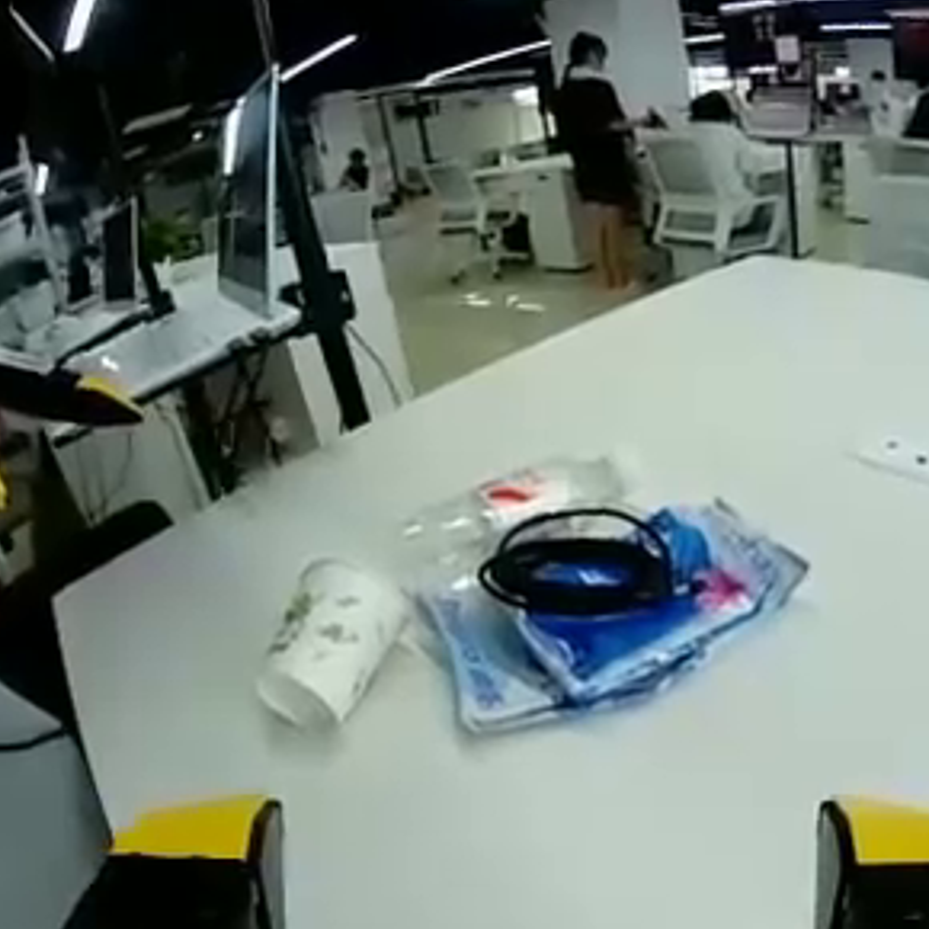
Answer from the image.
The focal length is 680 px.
If a cloth is pulled across the picture starting from the left edge, which gets covered first: the white paper cup or the white power strip? -> the white paper cup
If this photo were rotated 90 degrees counterclockwise, would the white paper cup be above or below the white power strip? -> below
